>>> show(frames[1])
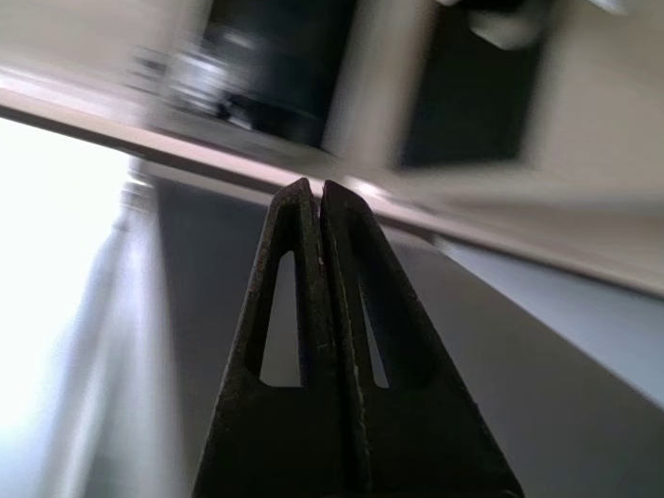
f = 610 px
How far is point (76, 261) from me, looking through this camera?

roughly 24.6 inches

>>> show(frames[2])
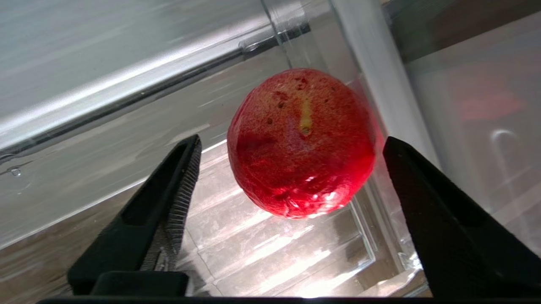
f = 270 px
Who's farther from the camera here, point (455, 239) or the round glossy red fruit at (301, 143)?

the round glossy red fruit at (301, 143)

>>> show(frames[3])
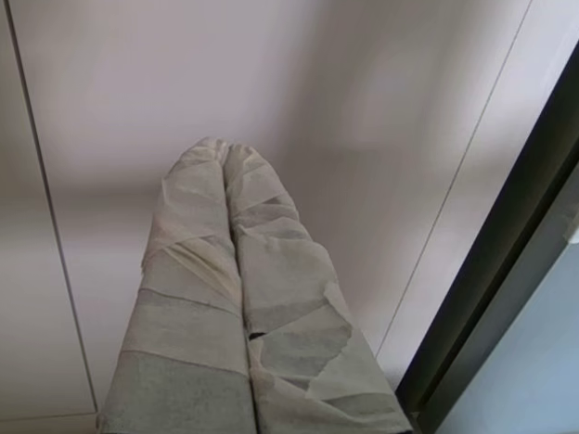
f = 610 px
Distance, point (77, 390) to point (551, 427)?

roughly 33.1 inches

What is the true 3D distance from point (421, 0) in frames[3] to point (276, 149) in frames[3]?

roughly 7.7 inches

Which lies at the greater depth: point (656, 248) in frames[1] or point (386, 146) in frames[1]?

point (656, 248) in frames[1]

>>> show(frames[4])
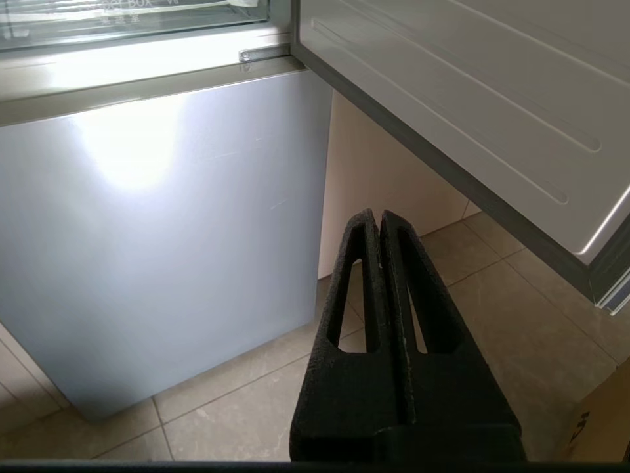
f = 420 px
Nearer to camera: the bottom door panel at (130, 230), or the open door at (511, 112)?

the open door

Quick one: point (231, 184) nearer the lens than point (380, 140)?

yes

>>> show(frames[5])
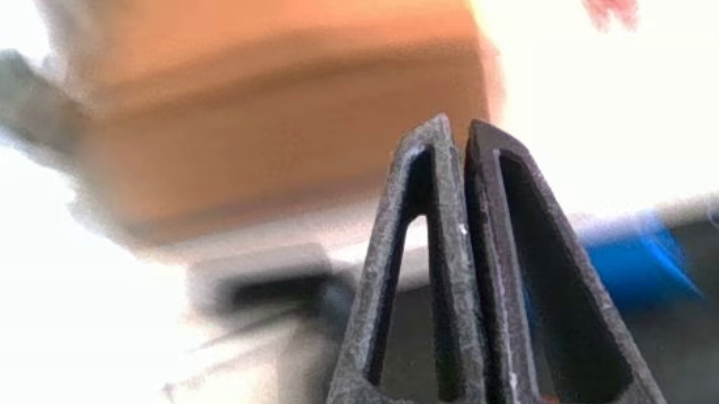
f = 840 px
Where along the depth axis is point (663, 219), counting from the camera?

roughly 24.5 inches

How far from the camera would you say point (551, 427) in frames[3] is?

roughly 47.8 inches

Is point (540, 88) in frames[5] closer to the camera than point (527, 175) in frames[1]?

no

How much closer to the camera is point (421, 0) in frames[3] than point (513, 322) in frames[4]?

30.4 inches

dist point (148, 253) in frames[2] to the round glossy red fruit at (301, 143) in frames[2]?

roughly 2.7 inches

